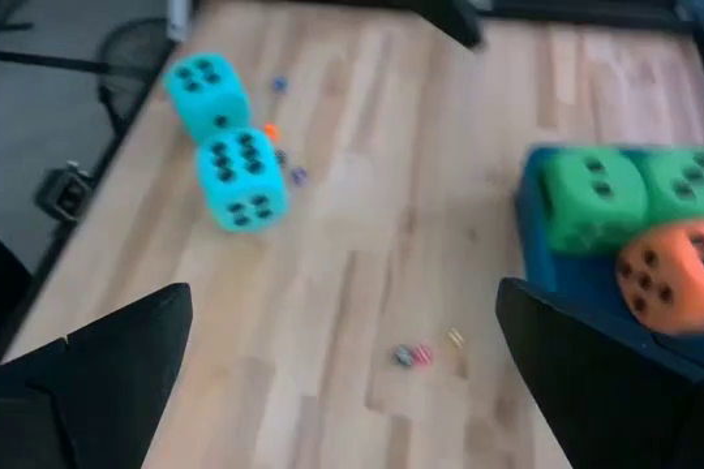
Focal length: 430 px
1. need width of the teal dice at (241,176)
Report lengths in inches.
approx. 3.1 in
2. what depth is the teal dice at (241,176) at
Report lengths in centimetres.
approx. 41.8 cm
